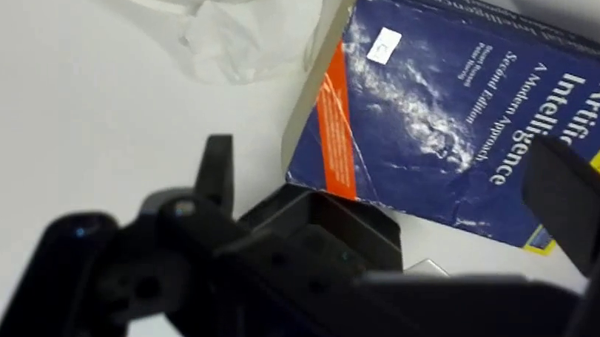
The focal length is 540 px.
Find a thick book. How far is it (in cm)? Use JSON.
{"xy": [450, 78], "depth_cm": 37.9}
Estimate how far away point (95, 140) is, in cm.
48.5
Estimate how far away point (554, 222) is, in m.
0.14
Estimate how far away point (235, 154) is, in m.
0.48
